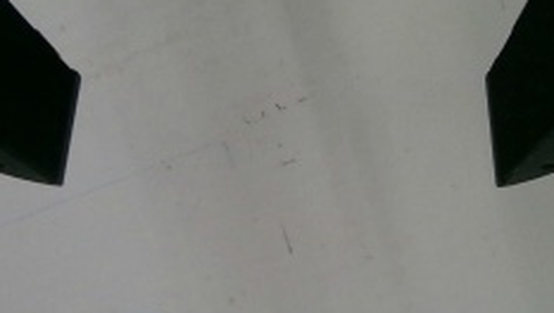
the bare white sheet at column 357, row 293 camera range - 25.8 cm
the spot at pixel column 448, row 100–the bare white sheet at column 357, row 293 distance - 10.6 cm
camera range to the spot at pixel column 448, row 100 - 24.2 cm
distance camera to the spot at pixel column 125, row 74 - 27.3 cm
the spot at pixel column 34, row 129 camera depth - 9.4 cm
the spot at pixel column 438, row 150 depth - 24.4 cm
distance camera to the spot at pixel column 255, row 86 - 26.0 cm
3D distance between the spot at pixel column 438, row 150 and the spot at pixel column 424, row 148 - 0.7 cm
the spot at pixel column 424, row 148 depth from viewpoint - 24.6 cm
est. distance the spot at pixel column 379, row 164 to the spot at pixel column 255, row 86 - 7.2 cm
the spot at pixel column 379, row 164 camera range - 25.1 cm
